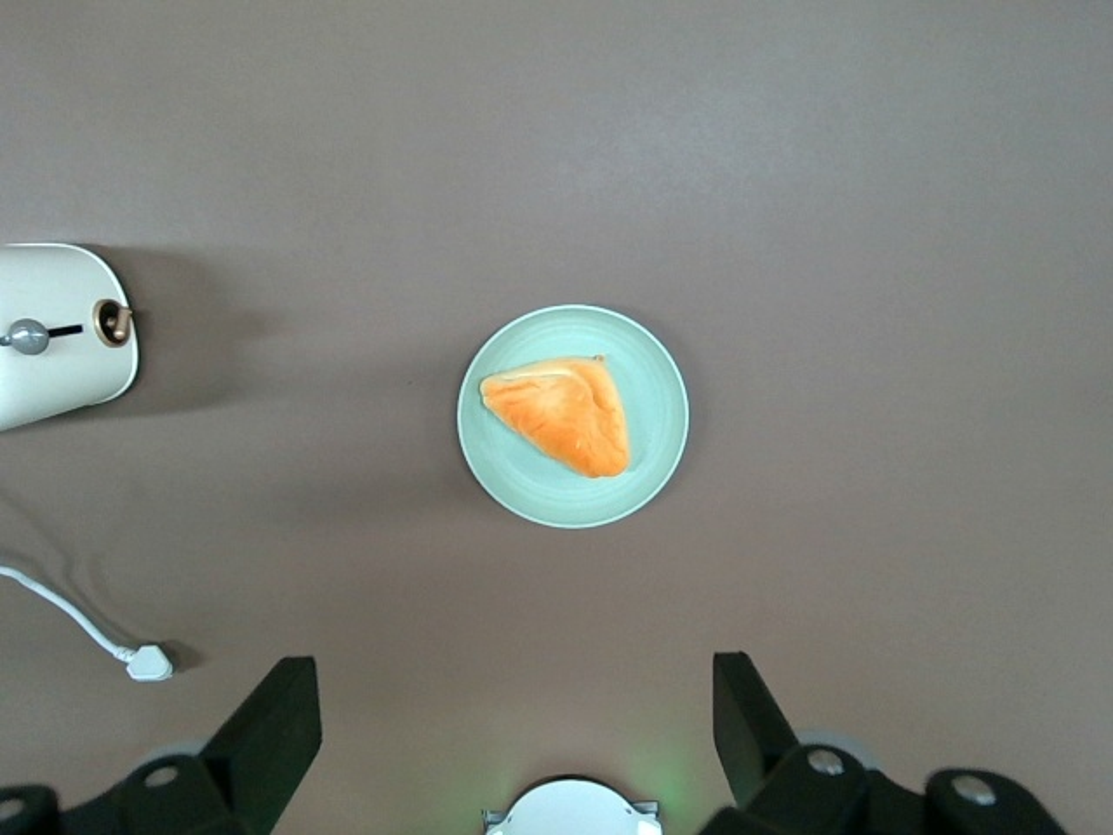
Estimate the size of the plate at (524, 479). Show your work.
True span ~ 20.0 cm
Opposite edges: (458, 416), (687, 416)
Span in pixels = 687 - 458 = 229 px
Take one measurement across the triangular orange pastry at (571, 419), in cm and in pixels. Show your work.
True span ~ 9.2 cm
Opposite edges: (516, 432), (622, 408)
Span in pixels = sqrt((622 - 516)**2 + (432 - 408)**2) = 109 px
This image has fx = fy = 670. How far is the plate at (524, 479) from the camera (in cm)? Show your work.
Distance from the camera = focal length * true span / span in pixels = 670 * 20.0 / 229 = 58.5 cm
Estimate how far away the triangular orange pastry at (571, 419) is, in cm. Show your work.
Distance from the camera = focal length * true span / span in pixels = 670 * 9.2 / 109 = 56.6 cm
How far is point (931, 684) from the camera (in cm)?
66.8
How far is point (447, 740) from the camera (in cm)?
68.6
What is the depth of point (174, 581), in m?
0.645
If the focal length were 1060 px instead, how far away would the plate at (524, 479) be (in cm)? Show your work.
Distance from the camera = focal length * true span / span in pixels = 1060 * 20.0 / 229 = 92.6 cm
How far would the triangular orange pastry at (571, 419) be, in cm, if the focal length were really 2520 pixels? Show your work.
Distance from the camera = focal length * true span / span in pixels = 2520 * 9.2 / 109 = 212.7 cm
